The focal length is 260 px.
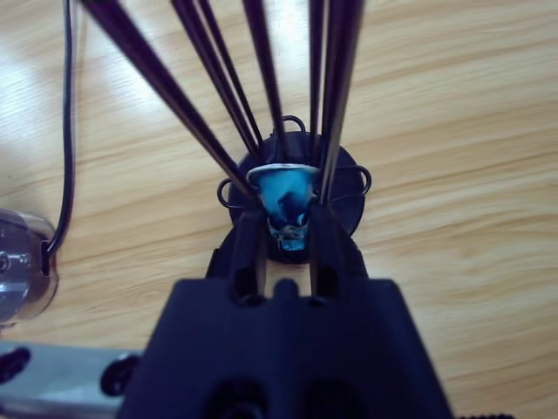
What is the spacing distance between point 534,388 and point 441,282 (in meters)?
0.10

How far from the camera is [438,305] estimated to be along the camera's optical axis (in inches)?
7.49

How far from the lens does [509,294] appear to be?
0.19m

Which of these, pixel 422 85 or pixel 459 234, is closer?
pixel 459 234

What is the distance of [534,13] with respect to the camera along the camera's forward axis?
22.5cm

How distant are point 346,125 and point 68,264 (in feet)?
0.89

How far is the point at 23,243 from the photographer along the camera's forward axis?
20.1 centimetres

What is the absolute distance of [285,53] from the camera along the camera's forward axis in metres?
0.24

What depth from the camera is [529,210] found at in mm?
196

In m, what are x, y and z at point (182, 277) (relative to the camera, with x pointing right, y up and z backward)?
(-0.086, -0.046, -0.215)

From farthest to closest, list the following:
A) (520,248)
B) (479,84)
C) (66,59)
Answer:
(66,59), (479,84), (520,248)

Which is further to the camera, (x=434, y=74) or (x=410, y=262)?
(x=434, y=74)

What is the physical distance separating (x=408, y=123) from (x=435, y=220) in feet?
0.28

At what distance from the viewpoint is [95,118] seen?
0.25m

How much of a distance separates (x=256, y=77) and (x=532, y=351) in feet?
1.02

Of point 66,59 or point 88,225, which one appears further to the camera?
point 66,59

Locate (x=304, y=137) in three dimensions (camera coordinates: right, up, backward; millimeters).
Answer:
(15, 69, -215)

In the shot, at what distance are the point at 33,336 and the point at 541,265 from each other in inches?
16.34

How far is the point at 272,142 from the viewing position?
0.21 meters

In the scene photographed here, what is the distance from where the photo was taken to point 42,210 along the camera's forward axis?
0.24 meters

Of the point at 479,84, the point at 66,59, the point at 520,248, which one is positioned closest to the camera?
the point at 520,248

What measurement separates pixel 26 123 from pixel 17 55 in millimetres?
102

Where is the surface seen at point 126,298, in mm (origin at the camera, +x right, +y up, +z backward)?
(-132, -64, -214)
